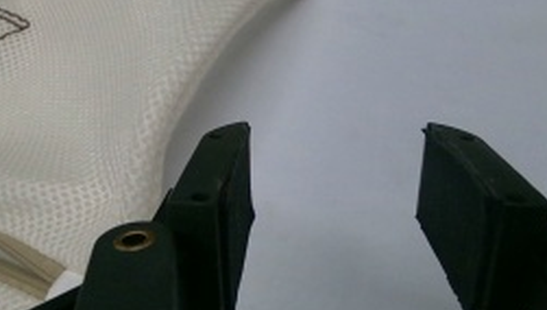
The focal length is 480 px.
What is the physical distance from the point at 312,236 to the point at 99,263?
0.13 m

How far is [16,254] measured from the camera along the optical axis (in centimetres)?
19.5

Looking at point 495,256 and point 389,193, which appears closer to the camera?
point 495,256

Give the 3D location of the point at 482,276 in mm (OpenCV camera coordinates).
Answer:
(35, 20, 77)

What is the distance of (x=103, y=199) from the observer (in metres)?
0.21

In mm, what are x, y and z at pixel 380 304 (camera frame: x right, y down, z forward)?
(38, 52, 165)

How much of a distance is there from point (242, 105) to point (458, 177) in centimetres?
16.7

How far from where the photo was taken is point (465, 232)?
0.268 feet

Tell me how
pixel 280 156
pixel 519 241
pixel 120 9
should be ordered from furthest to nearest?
pixel 120 9, pixel 280 156, pixel 519 241

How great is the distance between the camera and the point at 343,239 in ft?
0.60

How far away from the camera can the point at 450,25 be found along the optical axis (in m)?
0.26

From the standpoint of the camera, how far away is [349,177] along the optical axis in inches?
7.98

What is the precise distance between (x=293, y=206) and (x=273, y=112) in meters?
0.06

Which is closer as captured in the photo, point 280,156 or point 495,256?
point 495,256

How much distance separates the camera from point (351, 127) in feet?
0.72

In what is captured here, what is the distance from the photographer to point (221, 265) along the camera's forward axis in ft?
0.25

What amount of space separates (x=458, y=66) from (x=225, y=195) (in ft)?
0.64

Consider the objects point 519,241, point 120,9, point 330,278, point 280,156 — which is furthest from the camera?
point 120,9

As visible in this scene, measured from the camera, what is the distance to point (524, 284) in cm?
7.5

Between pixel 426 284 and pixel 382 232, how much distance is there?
0.03m

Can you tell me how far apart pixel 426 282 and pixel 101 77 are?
0.20 m

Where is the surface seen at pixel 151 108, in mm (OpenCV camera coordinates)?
(-60, -23, 237)

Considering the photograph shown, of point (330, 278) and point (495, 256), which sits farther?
point (330, 278)
